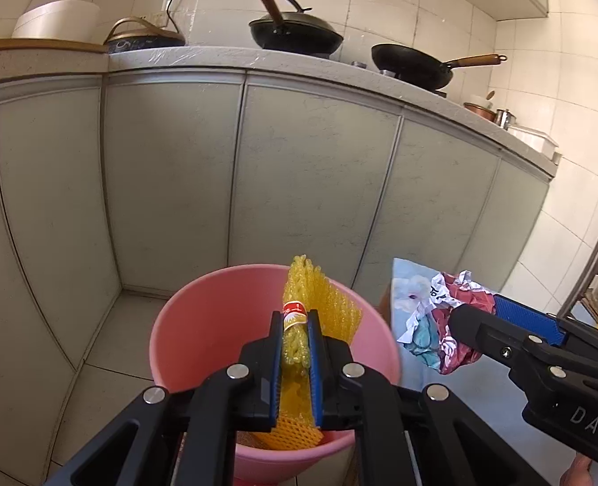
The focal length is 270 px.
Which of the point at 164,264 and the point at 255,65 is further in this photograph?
the point at 164,264

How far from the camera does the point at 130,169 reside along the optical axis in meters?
0.602

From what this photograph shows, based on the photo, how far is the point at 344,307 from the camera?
0.485 ft

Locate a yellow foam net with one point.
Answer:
[297,300]

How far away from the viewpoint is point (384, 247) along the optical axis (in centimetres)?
80.4

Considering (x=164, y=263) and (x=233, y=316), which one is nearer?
(x=233, y=316)

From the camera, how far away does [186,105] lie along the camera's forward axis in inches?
21.56

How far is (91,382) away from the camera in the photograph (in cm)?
50.1

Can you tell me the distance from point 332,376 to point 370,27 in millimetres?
1335

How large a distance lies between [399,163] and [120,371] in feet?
3.100

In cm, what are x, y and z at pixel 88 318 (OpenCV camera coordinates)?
(-58.4, 20.3, 56.9)

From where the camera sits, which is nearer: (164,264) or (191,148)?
(191,148)

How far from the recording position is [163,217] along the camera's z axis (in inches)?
26.87

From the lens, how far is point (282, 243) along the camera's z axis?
762mm

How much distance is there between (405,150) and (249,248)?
504mm

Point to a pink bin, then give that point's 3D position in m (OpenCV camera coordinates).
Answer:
[191, 326], at (-0.115, 0.089, 0.267)

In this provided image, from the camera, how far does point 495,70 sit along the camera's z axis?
0.964 metres

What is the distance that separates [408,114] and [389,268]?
0.476 metres

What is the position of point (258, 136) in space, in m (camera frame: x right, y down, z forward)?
(-0.095, -0.253, 0.609)
